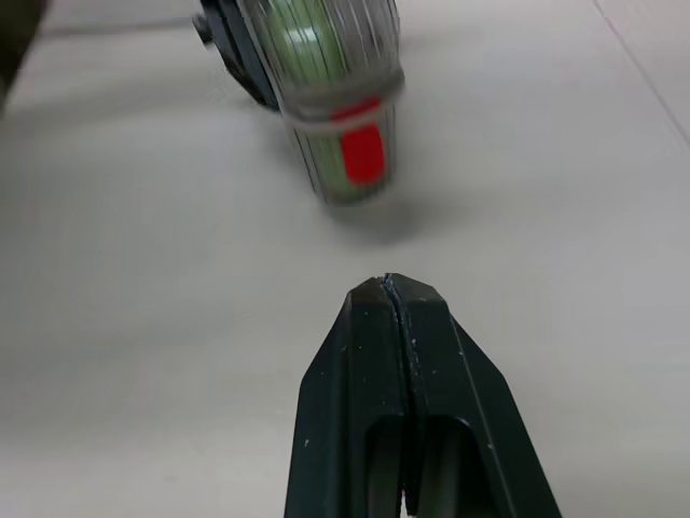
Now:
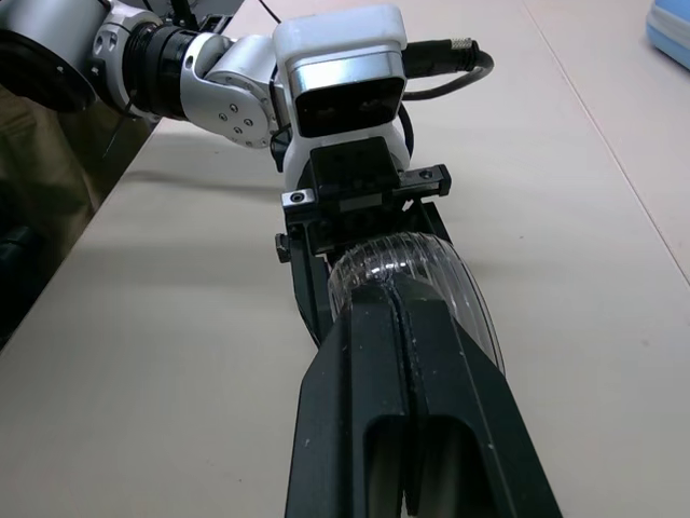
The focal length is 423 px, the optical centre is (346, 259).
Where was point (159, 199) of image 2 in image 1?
[85, 49]
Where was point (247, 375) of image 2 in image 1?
[198, 166]
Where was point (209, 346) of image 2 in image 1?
[159, 153]
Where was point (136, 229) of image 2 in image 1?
[68, 79]
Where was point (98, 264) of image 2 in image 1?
[37, 114]
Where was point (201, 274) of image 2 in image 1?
[141, 102]
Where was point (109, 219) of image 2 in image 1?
[37, 75]
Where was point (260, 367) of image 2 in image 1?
[210, 158]
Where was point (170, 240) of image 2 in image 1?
[105, 81]
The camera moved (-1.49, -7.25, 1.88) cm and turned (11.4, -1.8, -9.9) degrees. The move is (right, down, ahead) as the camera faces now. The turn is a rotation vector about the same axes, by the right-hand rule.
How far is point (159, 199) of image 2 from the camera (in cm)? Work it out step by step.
In image 1: (85, 49)
Lens distortion: small
Without the rotation = (85, 49) rotated by (-11.4, 1.8, 9.9) degrees = (152, 112)
Disparity in y = 112 - 199 = -87 px
Pixels from centre = 112 - 259 = -147 px
Depth = (focal length · move down - pixels from centre · move ahead) / disparity = (423 · (-7.25) - (-147) · 1.88) / (-87) = (-3066.75 - (-276.36)) / (-87) = -2790.39 / (-87) = 32.1 cm
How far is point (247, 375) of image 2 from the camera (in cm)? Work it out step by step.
In image 1: (198, 166)
Lens distortion: small
Without the rotation = (198, 166) rotated by (-11.4, 1.8, 9.9) degrees = (227, 230)
Disparity in y = 230 - 375 = -145 px
Pixels from centre = 230 - 259 = -29 px
Depth = (focal length · move down - pixels from centre · move ahead) / disparity = (423 · (-7.25) - (-29) · 1.88) / (-145) = (-3066.75 - (-54.52)) / (-145) = -3012.23 / (-145) = 20.8 cm
